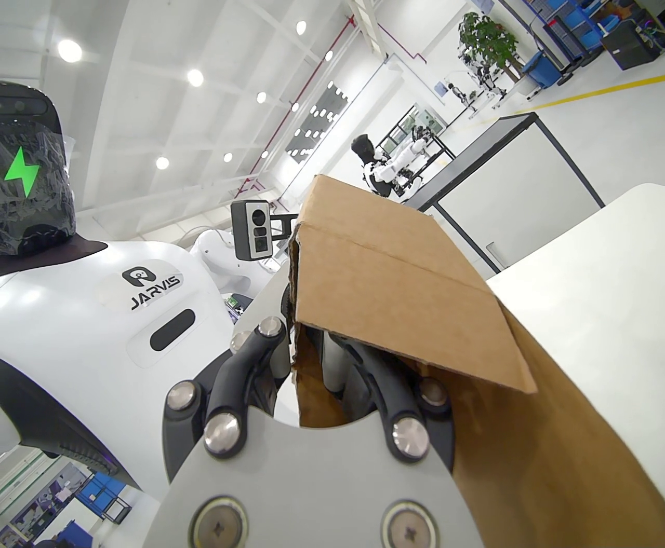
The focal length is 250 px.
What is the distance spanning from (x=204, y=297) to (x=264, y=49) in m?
5.994

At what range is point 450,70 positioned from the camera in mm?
5443

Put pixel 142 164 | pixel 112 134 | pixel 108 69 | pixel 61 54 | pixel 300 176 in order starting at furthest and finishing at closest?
1. pixel 300 176
2. pixel 142 164
3. pixel 112 134
4. pixel 108 69
5. pixel 61 54

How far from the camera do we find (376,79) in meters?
6.389

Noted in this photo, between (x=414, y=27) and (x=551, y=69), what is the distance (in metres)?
3.580

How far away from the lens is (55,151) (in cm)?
31.0

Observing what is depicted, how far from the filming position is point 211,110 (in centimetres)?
462.8

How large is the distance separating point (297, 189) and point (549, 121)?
5.825m

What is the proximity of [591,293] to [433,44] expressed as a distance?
7.433 metres

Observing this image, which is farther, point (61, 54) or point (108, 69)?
point (108, 69)

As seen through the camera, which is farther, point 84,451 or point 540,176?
point 540,176

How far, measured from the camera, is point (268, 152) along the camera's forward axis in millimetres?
6958

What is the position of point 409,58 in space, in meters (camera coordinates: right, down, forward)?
(2.233, -5.263, 5.910)

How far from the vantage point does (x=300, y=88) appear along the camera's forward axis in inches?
251.74

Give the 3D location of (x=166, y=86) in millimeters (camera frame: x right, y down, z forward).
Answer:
(-2308, -2746, 3618)

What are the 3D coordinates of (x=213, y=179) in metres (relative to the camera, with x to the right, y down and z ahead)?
(-2.589, -2.137, 6.006)

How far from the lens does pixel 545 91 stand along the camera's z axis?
3672 mm

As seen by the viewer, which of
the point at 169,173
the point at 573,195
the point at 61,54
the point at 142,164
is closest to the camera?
the point at 573,195

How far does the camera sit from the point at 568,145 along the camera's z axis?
221.7 centimetres

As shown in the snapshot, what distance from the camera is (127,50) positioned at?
2.727m

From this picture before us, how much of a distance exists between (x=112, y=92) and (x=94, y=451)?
4.294 meters

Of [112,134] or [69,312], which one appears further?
[112,134]

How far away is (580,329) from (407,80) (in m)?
7.794
